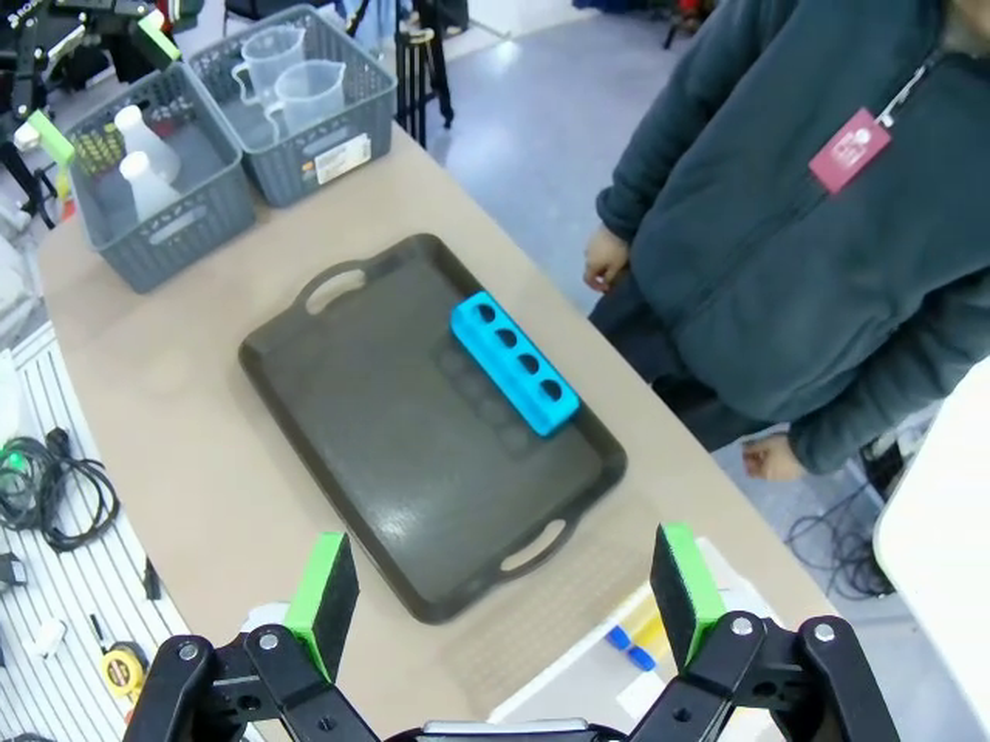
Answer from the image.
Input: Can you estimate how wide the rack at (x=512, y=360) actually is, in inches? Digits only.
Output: 2.5
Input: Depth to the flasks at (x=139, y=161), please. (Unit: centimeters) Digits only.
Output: 56.3
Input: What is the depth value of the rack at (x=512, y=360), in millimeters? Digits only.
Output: 595
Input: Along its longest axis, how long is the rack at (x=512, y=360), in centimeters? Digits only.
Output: 17.4
